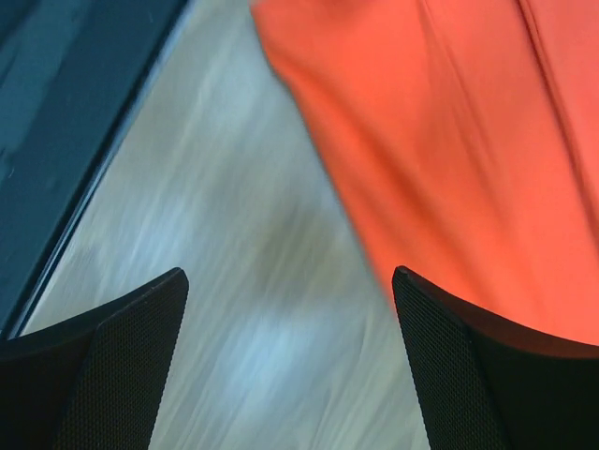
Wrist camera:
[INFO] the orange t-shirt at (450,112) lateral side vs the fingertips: right
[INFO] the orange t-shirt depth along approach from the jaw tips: 11.0 cm
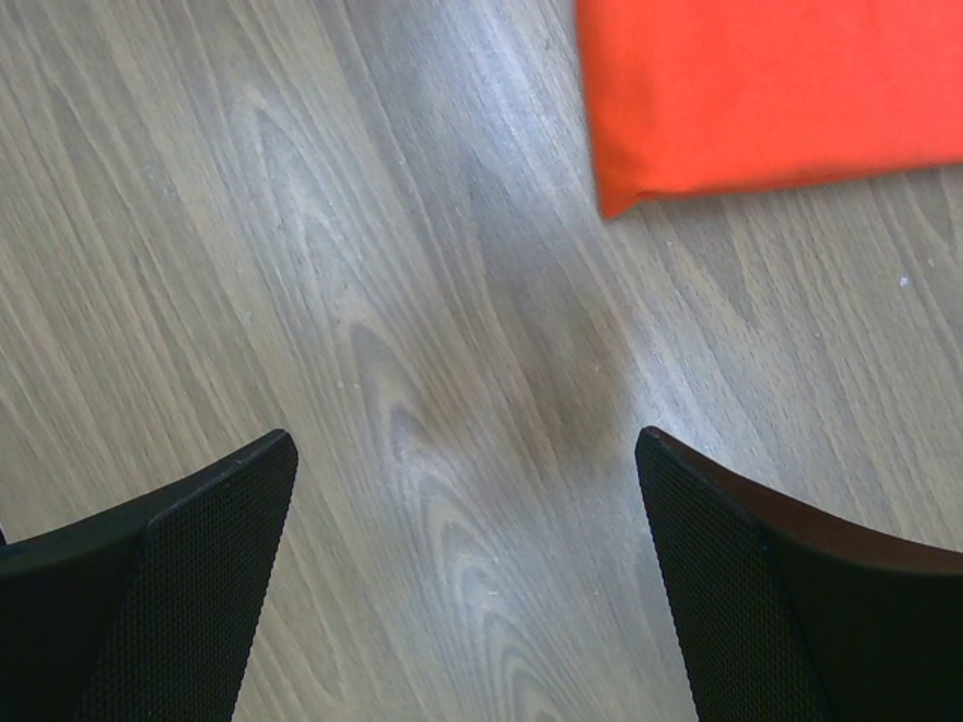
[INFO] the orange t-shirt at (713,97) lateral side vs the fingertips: right
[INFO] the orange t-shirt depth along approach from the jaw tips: 11.7 cm
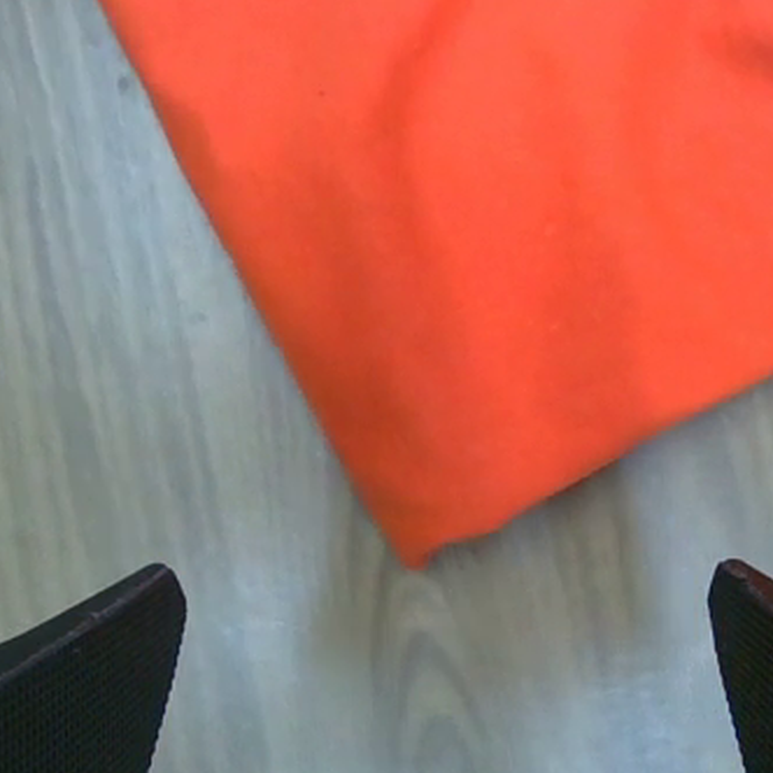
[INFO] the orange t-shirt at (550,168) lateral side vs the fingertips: right
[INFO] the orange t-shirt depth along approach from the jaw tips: 10.6 cm
